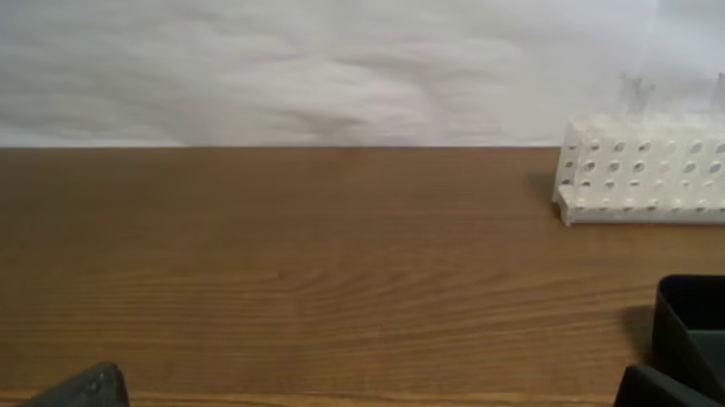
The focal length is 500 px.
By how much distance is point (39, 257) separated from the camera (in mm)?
450

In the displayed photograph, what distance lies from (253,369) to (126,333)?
4.20 inches

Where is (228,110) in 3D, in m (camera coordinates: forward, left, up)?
(0.638, 0.169, 0.117)

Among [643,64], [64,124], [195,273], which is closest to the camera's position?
[195,273]

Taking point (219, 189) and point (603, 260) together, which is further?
point (219, 189)

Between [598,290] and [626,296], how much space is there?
0.066 ft

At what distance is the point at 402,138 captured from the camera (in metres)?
0.643

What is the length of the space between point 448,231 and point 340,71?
0.254 m

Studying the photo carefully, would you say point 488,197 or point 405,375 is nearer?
point 405,375

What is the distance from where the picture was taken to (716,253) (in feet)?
1.400

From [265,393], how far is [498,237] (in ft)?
0.826

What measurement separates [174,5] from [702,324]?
23.58 inches

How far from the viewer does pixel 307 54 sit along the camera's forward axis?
600mm

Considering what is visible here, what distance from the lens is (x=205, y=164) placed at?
616 millimetres

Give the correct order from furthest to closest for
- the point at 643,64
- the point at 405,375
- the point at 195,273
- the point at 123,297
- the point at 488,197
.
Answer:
the point at 643,64 > the point at 488,197 > the point at 195,273 > the point at 123,297 > the point at 405,375

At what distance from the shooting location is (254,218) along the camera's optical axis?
500 mm

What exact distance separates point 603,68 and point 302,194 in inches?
14.95

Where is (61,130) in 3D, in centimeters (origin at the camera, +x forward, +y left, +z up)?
(66.4, 39.8, 9.6)

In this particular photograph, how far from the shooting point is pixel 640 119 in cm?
45.6

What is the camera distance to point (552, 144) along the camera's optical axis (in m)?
0.633

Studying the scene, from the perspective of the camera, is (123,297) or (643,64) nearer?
(123,297)

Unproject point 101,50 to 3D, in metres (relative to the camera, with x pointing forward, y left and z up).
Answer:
(0.610, 0.316, 0.186)

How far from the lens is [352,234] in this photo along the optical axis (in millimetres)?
469
